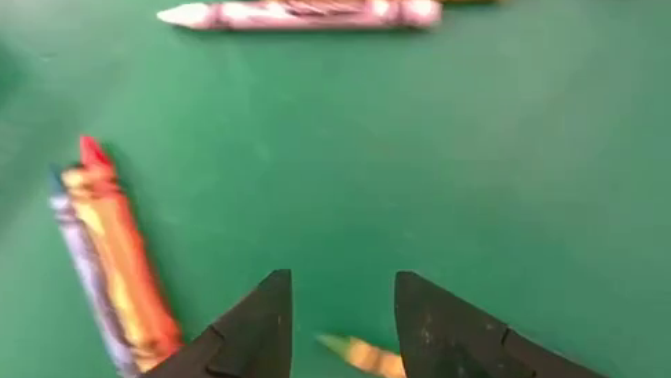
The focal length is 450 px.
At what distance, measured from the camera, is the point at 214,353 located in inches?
2.47

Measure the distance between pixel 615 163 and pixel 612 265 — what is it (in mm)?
32

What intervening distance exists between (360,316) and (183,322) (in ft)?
0.21

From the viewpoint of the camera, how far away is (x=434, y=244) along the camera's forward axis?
0.489 feet

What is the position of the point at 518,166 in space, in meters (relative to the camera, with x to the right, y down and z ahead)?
(0.059, -0.007, 0.148)

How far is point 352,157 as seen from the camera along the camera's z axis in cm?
15.3

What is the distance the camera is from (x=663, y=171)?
14.4 centimetres

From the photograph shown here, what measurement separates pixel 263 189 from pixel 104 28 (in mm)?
86

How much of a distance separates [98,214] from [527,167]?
14.5 centimetres

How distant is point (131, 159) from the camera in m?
0.16

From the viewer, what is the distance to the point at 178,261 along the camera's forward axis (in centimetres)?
15.6

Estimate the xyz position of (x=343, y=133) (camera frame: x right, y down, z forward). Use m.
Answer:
(0.002, -0.019, 0.153)

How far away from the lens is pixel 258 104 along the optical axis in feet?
0.51

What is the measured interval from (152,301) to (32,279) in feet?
0.17

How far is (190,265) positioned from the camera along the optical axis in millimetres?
156

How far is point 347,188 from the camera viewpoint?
152 mm

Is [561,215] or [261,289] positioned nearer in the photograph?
[261,289]

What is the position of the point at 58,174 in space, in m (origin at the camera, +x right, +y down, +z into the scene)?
(-0.103, -0.006, 0.158)

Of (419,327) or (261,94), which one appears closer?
(419,327)

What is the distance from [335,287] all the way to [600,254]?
3.32 inches

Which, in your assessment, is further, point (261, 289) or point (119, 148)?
point (119, 148)
